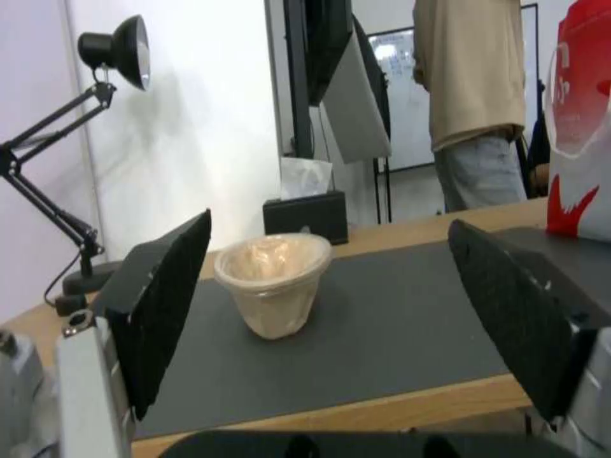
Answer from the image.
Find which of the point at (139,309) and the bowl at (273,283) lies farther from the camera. the bowl at (273,283)
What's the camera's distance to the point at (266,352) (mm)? ~353 millimetres
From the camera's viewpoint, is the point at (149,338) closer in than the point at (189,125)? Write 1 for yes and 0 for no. 1
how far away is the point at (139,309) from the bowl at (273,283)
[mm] ~226 millimetres
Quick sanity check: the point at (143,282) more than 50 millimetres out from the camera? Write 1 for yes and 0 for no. 1
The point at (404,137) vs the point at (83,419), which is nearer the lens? the point at (83,419)
